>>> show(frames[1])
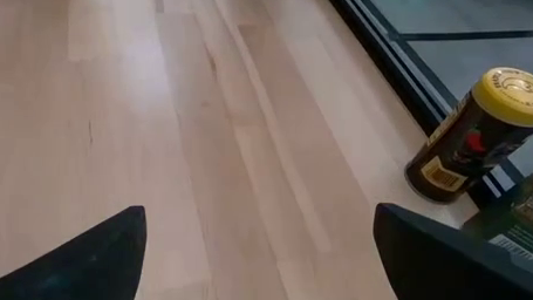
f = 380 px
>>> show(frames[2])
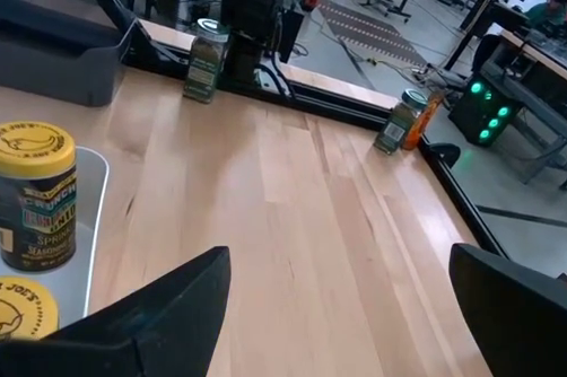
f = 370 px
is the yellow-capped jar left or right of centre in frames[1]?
Right
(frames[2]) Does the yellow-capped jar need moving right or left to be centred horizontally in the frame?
Right
